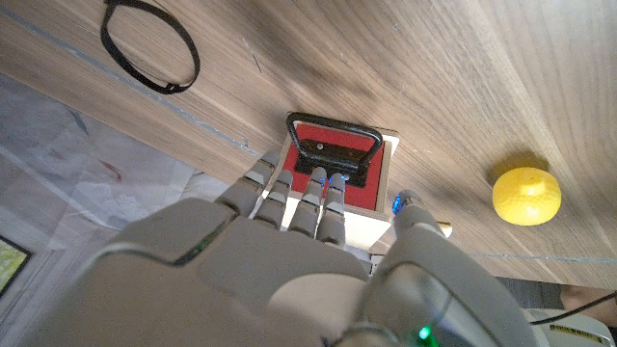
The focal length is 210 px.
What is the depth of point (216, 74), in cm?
26.6
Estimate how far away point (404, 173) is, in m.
0.331
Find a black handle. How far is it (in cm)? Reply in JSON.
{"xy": [359, 129], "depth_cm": 21.0}
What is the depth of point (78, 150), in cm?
46.7
